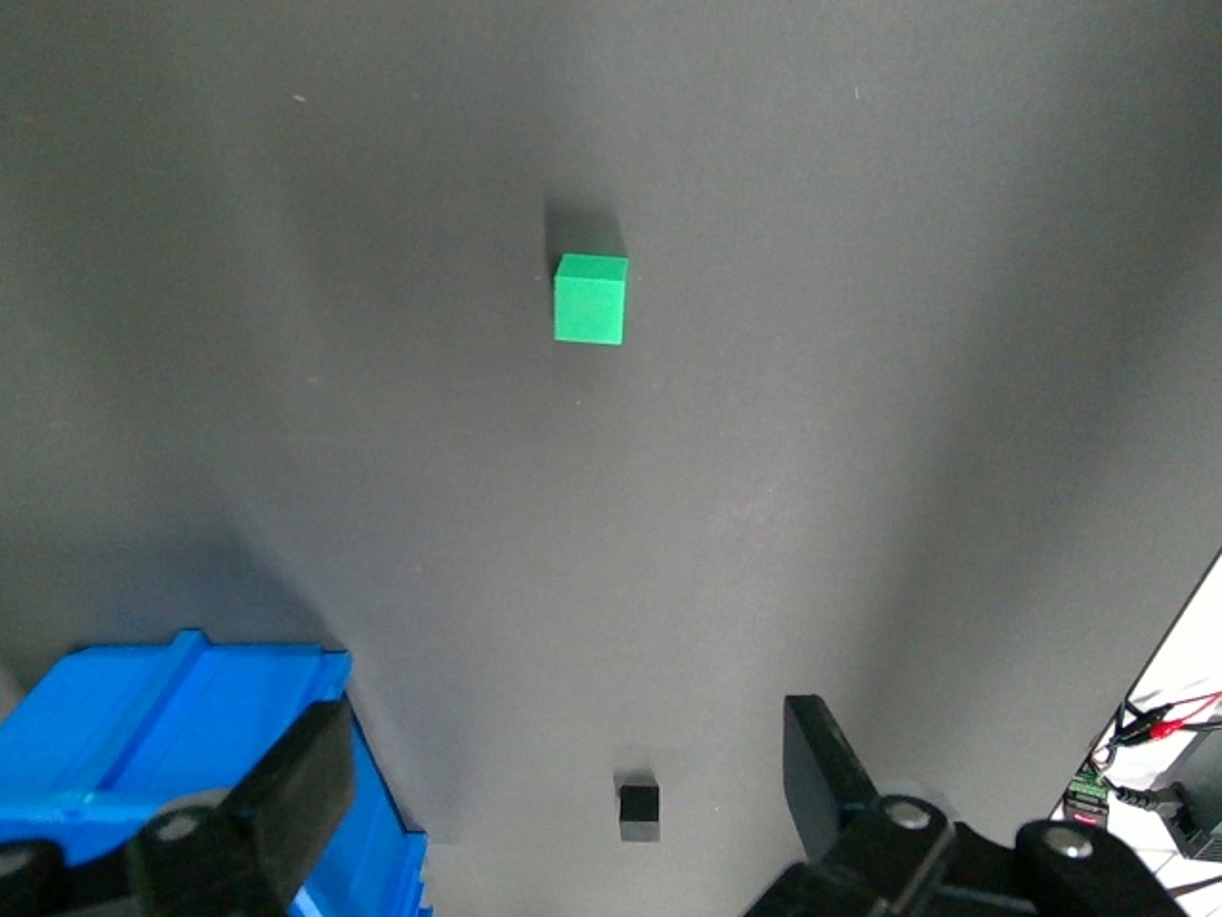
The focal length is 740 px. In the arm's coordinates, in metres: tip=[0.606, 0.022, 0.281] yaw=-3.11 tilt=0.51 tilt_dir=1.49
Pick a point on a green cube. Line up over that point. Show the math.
Green cube: pixel (592, 281)
Going straight down, the gripper lands at: (624, 307)
Offset right in the picture ≈ -0.016 m
Offset up in the picture ≈ 0.012 m
Picture right, in the arm's axes = (cos(yaw), sin(yaw)) = (cos(-3.11), sin(-3.11)) = (-1.000, -0.032)
Picture up, in the arm's axes = (-sin(yaw), cos(yaw)) = (0.032, -1.000)
Move = offset right × picture right + offset up × picture up = -0.016 × (-1.000, -0.032) + 0.012 × (0.032, -1.000) = (0.016, -0.011) m
Target = tip + move = (0.606, 0.022) + (0.016, -0.011) = (0.622, 0.011) m
Length of the move = √(0.016² + (-0.011)²) = 0.019 m
Lined up already (within 0.02 m)? 0.019 < 0.02, so yes
